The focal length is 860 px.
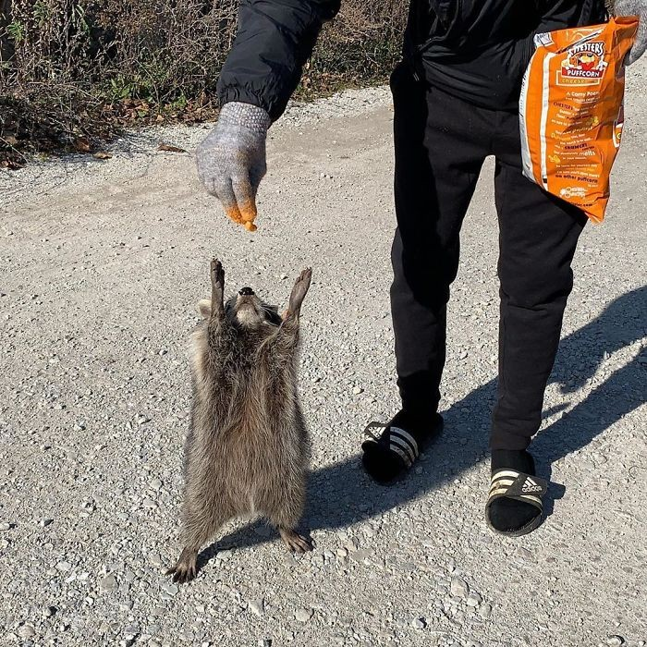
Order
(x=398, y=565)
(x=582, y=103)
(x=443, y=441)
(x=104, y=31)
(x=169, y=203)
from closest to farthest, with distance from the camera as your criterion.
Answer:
(x=582, y=103) → (x=398, y=565) → (x=443, y=441) → (x=169, y=203) → (x=104, y=31)

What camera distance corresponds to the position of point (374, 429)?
3.81 metres

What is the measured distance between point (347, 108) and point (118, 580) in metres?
6.11

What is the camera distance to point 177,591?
9.77ft

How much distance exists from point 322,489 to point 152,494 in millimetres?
684

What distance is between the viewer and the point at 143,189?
6207mm

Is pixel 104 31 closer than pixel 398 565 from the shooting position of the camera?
No

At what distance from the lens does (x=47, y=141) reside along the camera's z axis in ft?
21.8

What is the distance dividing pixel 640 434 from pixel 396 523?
1341mm

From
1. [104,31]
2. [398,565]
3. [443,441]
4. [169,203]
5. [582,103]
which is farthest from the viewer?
[104,31]

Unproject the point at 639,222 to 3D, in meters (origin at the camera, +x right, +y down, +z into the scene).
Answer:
(2.30, -0.74, 6.26)

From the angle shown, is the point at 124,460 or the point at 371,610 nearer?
the point at 371,610

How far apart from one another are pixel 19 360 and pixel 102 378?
0.45 m

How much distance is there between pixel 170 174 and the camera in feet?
21.2

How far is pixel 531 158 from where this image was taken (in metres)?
2.79

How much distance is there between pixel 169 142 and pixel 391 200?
76.4 inches

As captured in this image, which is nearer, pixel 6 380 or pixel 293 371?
pixel 293 371

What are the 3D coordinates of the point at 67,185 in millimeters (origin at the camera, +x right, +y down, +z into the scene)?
(-1844, -994, 6172)

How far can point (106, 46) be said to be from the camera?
7.79 metres

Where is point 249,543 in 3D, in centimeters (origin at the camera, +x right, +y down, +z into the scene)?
(-28, 83, 323)

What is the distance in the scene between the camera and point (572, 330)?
4.77m

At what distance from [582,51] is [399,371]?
148 centimetres

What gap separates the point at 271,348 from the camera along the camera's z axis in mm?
2973
